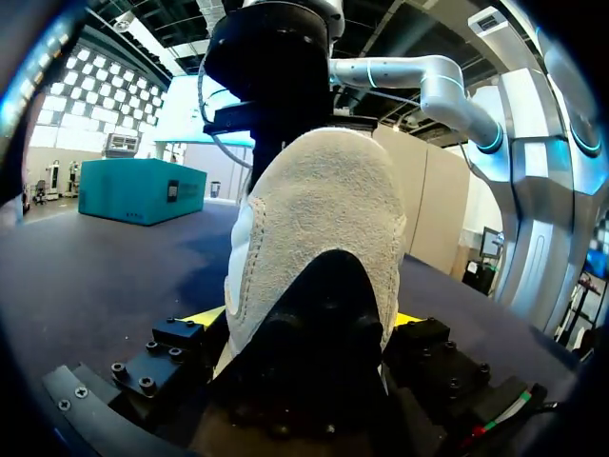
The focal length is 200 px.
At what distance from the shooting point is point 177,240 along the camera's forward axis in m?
0.292

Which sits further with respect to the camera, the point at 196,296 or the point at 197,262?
the point at 197,262

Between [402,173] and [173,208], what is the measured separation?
234.3 cm

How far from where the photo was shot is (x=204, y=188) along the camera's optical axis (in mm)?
646

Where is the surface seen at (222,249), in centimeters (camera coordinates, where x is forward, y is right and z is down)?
(29.7, -12.7, 2.6)

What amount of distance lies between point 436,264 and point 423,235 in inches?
19.87

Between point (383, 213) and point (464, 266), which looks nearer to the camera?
point (383, 213)

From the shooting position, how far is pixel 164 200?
37.9 cm

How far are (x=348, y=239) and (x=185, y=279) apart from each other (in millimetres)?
183

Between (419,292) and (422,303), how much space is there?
0.124 feet

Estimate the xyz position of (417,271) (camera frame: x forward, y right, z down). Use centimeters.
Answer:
(34.7, 22.5, 7.6)

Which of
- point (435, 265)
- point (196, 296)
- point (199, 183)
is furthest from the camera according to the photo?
point (435, 265)

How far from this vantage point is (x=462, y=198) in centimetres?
212.0

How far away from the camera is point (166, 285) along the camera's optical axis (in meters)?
0.157

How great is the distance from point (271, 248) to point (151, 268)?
7.64 inches

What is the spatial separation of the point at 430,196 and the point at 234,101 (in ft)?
7.854

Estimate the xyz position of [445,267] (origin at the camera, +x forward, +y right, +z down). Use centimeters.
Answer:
(234.1, 205.4, 48.9)

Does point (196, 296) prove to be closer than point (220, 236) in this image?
Yes

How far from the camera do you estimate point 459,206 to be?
214.7cm

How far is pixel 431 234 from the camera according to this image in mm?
2249

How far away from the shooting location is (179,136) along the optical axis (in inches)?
49.48

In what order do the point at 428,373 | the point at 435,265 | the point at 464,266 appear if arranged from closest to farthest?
the point at 428,373 < the point at 464,266 < the point at 435,265

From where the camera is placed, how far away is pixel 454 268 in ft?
7.416
